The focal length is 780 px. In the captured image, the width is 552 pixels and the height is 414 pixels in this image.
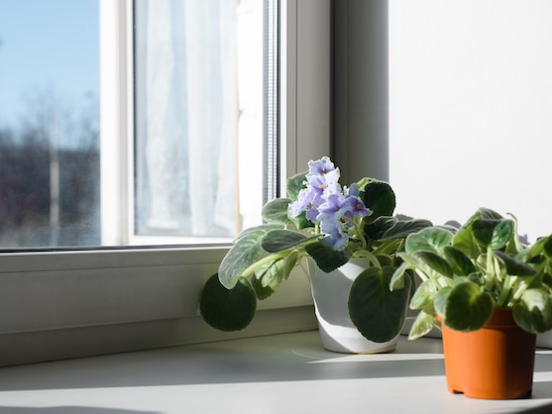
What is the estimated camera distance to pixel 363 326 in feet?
3.16

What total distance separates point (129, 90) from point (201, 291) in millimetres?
315

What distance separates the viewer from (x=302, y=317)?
52.3 inches

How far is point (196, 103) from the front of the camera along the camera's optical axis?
1276 millimetres

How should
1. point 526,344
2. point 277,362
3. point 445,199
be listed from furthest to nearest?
point 445,199 > point 277,362 > point 526,344

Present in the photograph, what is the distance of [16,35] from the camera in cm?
102

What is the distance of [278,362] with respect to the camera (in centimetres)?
102

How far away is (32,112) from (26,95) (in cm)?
2

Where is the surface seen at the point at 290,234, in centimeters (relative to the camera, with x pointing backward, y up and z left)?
(-105, -4, -2)

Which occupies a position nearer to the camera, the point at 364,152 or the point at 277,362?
the point at 277,362

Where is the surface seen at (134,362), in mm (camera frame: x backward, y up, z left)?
(-1024, -203, 185)

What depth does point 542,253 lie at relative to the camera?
76 centimetres

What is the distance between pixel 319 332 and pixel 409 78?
433mm

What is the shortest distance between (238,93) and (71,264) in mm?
474

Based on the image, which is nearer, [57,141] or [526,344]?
[526,344]

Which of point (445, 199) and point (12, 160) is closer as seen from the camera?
point (12, 160)

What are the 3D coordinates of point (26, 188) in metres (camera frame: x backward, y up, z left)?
(-1.04, 0.02, 0.33)

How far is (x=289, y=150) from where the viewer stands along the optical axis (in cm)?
133

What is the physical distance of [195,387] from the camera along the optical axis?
859 millimetres

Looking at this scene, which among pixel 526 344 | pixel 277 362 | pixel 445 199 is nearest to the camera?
pixel 526 344

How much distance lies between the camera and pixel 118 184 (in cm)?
114

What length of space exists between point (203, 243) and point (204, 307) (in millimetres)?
149

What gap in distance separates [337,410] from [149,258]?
438mm
